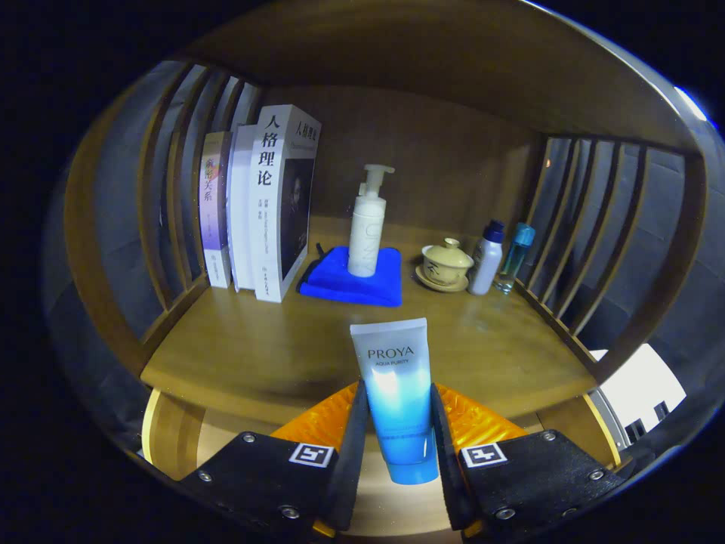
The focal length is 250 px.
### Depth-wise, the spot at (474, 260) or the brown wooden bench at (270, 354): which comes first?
the brown wooden bench at (270, 354)

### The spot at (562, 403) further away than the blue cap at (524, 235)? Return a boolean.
false

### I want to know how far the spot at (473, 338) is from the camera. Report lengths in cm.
26.9 cm

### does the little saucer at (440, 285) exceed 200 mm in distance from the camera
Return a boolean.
true

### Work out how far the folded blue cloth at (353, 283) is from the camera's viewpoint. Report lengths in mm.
324 mm

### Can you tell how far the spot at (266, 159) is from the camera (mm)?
213 mm

